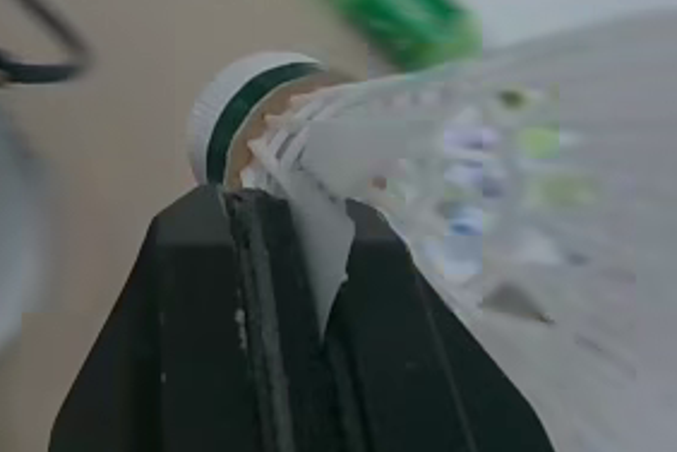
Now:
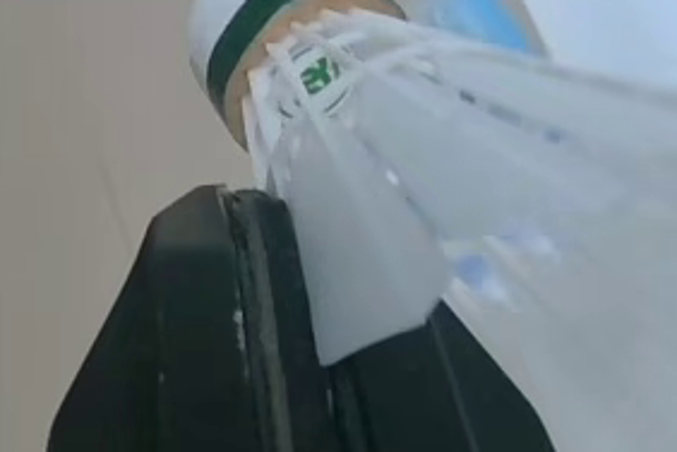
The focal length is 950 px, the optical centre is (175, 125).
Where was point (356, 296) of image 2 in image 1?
moved
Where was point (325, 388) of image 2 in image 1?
on the gripper
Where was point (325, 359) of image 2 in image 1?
on the gripper
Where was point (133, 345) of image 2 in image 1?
on the gripper
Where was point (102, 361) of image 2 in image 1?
on the gripper
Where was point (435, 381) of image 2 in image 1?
on the gripper
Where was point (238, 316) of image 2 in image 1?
on the gripper
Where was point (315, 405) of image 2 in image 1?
on the gripper
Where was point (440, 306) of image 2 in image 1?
on the gripper
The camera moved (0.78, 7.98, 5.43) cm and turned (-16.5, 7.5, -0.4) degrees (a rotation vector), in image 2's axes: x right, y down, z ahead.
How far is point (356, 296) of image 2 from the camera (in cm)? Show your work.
Match in image 1: it moved, so can't triangulate
Depth by eye ~ 6.9 cm
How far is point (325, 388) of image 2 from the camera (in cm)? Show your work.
Match in image 1: it moves with the camera, so can't triangulate
Depth by eye ~ 6.3 cm
